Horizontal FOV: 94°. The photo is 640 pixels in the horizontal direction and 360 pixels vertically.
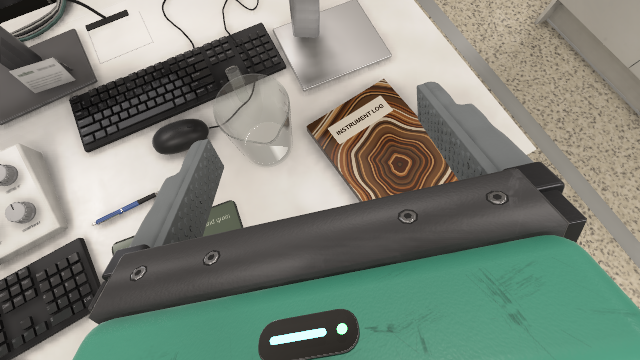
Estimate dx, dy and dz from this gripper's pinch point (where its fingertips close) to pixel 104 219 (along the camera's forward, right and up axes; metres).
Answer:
(0.394, -0.394, -0.101)

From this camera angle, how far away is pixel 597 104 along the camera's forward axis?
145.8 centimetres

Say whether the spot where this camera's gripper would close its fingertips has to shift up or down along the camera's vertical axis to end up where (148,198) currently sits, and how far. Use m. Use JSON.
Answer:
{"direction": "down", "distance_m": 0.063}

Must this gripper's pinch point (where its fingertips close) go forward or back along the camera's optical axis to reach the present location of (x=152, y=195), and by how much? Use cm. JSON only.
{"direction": "forward", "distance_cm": 40.7}

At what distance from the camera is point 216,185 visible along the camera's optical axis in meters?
0.158

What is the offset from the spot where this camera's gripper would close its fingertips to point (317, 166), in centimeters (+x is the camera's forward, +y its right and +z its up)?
(43.1, -0.1, -0.1)

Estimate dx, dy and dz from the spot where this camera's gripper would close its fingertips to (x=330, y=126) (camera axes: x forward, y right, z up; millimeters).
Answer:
(434, 24, 78)

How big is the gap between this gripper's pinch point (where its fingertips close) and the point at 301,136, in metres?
0.456

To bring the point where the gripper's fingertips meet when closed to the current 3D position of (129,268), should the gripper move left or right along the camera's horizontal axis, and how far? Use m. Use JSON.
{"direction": "left", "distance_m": 0.048}

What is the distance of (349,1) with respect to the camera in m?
0.707

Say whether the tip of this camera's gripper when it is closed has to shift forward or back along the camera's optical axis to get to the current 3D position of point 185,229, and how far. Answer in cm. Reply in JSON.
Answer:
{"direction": "back", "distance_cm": 4.1}

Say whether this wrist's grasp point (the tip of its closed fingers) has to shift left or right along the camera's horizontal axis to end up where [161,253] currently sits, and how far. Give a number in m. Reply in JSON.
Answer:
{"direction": "left", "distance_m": 0.040}

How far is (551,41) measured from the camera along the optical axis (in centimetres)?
157.2

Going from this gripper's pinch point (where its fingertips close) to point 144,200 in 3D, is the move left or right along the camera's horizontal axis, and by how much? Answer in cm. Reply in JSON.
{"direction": "left", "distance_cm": 32.7}

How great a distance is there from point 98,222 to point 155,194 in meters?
0.110

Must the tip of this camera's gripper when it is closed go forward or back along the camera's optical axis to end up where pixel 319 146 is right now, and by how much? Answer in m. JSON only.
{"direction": "forward", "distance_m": 0.436}

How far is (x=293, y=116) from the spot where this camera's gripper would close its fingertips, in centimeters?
47.9

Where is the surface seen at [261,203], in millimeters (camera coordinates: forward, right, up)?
(572, -111, -45)
